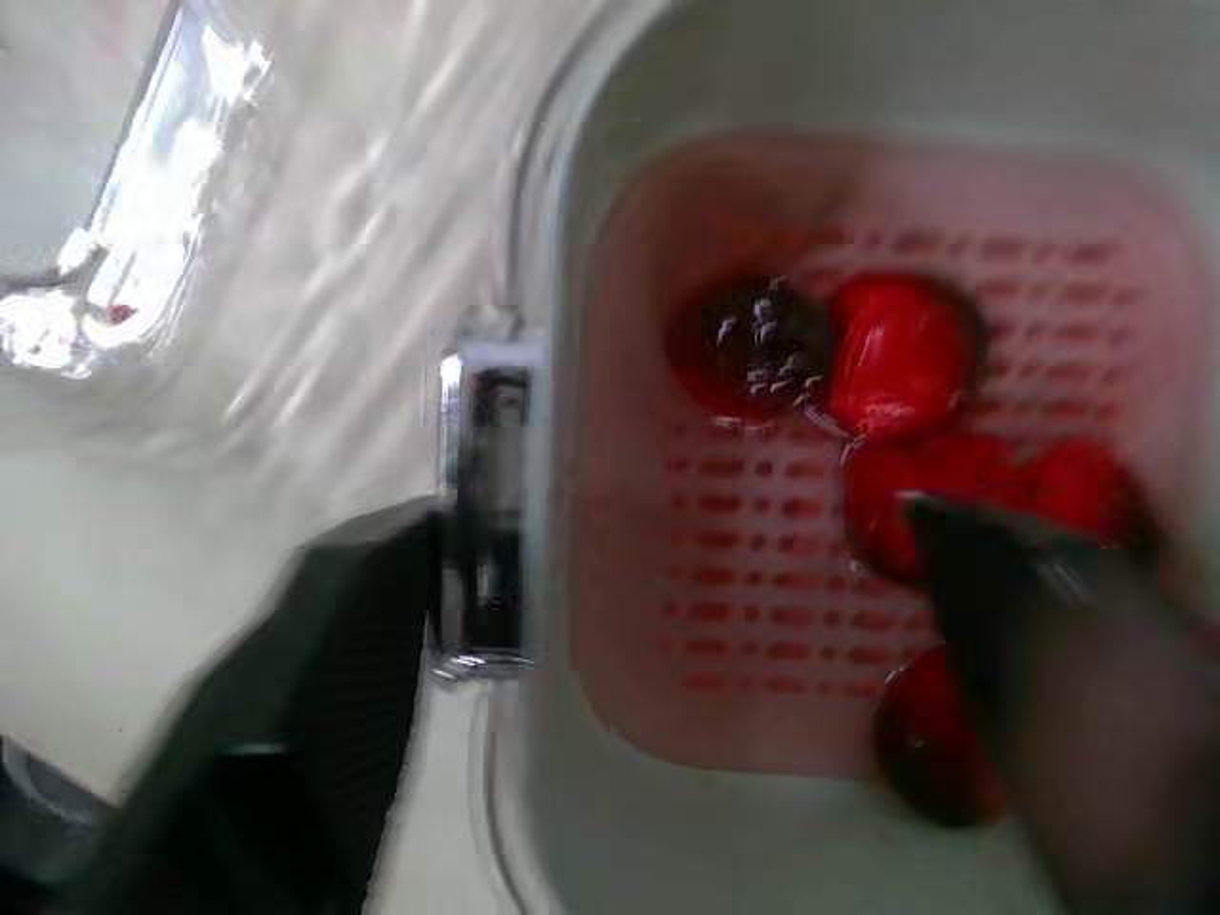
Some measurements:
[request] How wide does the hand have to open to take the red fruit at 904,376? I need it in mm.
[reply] 28 mm
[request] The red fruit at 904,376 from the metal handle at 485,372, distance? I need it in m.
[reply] 0.086 m
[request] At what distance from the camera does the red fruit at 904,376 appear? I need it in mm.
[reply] 141 mm
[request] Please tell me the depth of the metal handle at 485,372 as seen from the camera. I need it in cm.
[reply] 9.2 cm
